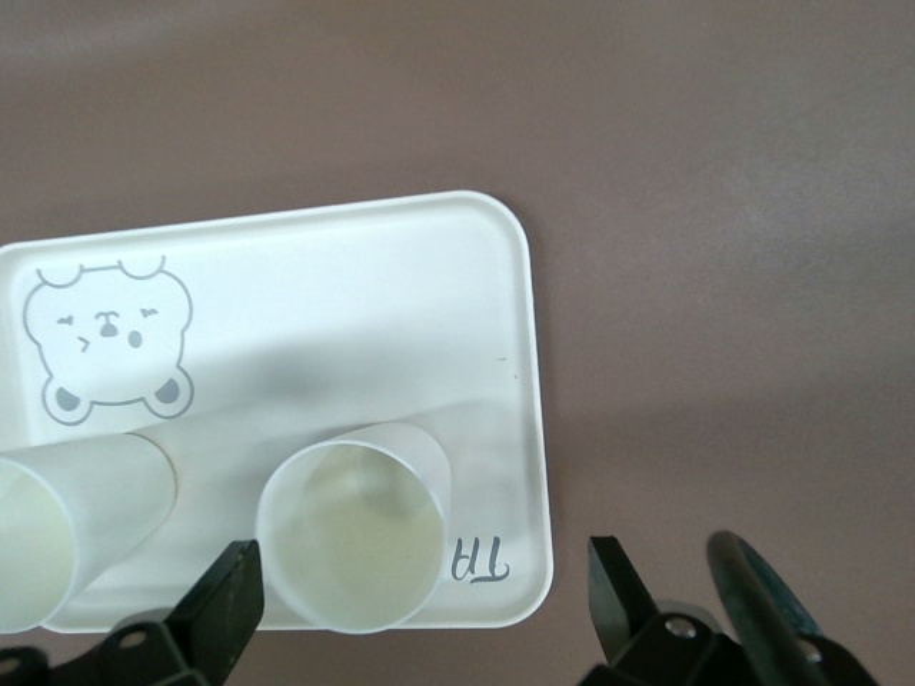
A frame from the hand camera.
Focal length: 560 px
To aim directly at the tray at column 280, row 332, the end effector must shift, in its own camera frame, up.
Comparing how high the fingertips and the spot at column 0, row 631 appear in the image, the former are higher.
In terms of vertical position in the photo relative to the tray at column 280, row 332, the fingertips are further down.
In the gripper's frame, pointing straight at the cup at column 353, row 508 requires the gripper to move down.
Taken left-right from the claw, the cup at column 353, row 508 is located 0.043 m to the left.
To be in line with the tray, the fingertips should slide 0.084 m to the left.
